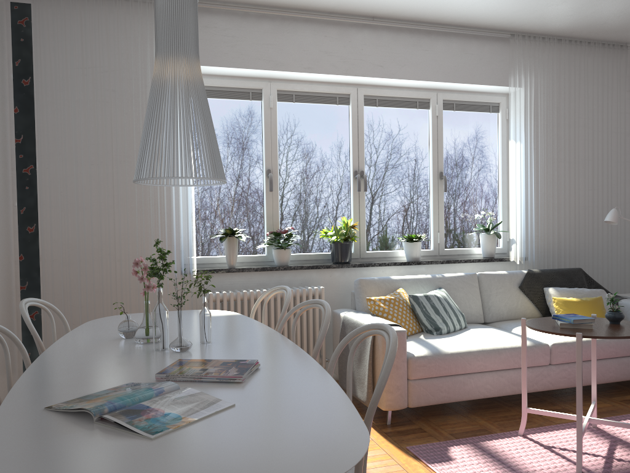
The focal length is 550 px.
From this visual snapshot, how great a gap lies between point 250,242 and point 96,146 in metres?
1.36

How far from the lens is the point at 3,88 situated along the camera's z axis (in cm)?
356

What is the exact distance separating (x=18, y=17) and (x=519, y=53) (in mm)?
3936

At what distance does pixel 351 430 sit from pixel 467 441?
213 cm

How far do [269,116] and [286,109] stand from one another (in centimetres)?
17

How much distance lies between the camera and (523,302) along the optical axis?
4427 mm

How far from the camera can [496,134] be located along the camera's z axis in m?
5.09

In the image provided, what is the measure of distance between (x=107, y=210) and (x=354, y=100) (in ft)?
7.22

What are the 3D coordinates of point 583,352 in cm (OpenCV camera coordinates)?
(183, 72, 371)

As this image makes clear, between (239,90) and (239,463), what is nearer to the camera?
(239,463)

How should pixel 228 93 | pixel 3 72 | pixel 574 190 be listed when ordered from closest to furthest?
pixel 3 72 → pixel 228 93 → pixel 574 190

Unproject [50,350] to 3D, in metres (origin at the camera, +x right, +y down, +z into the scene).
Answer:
(-1.01, 0.40, 2.08)

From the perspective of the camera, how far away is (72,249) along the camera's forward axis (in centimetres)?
375

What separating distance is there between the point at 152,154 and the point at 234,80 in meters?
2.73

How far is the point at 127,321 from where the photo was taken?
7.49 ft

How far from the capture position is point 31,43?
3.73 metres

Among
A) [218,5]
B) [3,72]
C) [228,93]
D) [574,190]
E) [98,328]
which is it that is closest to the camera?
[98,328]

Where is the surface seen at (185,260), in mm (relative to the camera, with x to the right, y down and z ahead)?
(-941, 107, 3962)

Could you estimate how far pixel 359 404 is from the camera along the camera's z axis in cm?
377

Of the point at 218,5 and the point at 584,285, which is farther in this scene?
the point at 584,285

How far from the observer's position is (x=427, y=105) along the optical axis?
486 centimetres

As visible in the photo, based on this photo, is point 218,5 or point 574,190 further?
point 574,190

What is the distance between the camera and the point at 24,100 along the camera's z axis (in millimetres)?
3725
